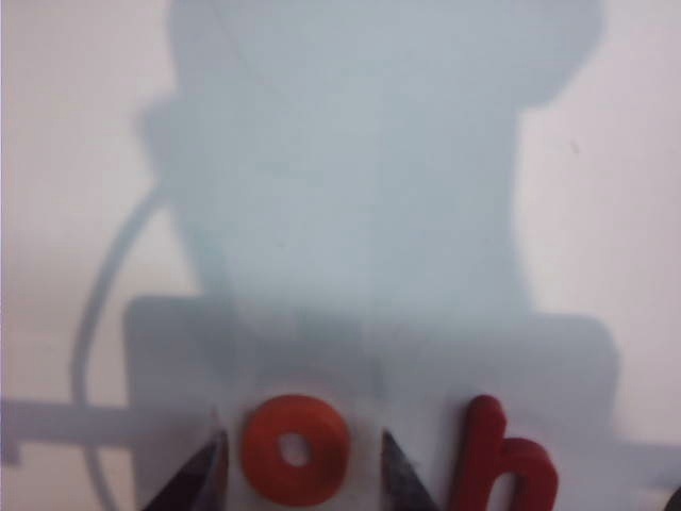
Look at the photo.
How far do the arm's fingertips sit from the dark red letter at pixel column 491, row 455? A rough figure will do. About 40 millimetres from the dark red letter at pixel column 491, row 455.
